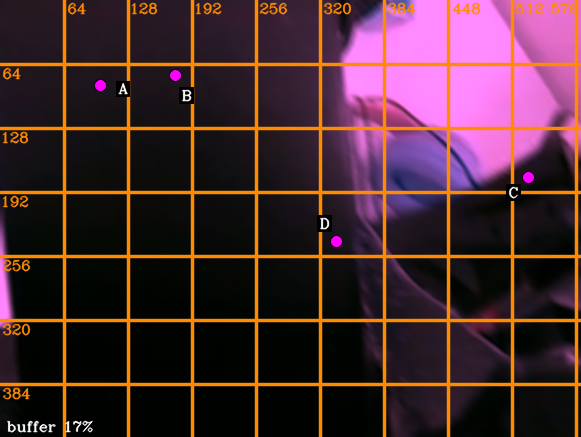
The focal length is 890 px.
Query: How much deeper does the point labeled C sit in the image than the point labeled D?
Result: 416 mm
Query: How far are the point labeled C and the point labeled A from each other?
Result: 442 mm
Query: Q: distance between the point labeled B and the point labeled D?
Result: 16 mm
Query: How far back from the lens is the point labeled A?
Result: 58 mm
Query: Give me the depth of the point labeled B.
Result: 58 mm
